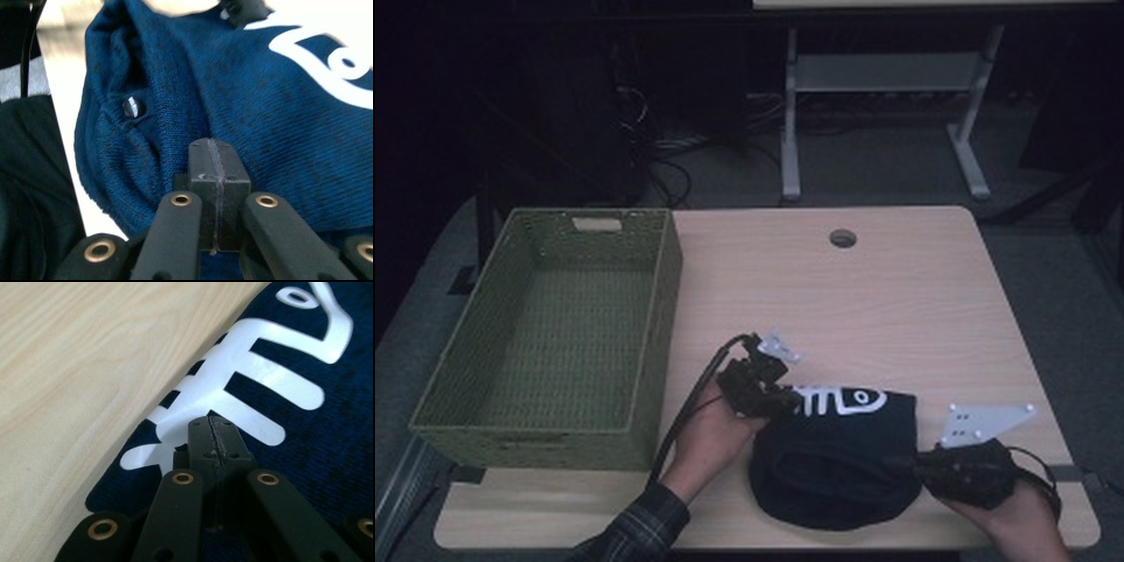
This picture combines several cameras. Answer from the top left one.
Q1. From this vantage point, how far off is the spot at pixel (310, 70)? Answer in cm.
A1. Close to 13.6 cm.

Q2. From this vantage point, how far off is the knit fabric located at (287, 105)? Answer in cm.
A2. Close to 12.7 cm.

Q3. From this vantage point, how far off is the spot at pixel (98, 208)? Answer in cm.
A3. Close to 15.6 cm.

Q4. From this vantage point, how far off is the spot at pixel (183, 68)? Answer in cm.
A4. Close to 14.8 cm.

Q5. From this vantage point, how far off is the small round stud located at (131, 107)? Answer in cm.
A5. Close to 14.8 cm.

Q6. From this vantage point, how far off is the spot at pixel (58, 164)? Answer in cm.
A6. Close to 29.4 cm.

